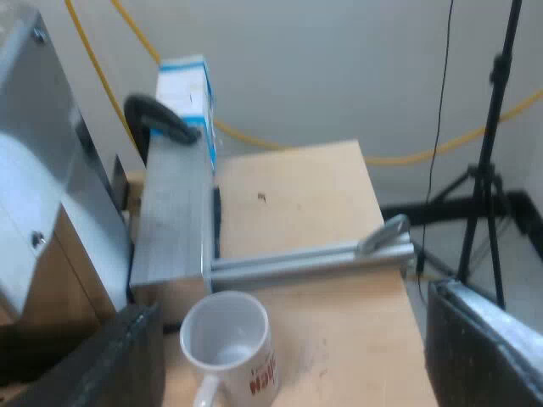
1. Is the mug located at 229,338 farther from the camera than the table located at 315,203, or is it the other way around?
The table.
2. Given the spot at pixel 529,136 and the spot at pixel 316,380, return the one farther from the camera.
The spot at pixel 529,136.
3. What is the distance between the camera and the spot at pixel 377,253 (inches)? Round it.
24 inches.
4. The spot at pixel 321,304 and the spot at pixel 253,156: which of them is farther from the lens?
The spot at pixel 253,156.
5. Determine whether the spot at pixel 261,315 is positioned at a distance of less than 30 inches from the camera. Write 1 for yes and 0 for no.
1
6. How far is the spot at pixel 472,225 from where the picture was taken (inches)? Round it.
51 inches.
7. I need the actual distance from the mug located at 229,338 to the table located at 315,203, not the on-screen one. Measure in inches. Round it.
10 inches.
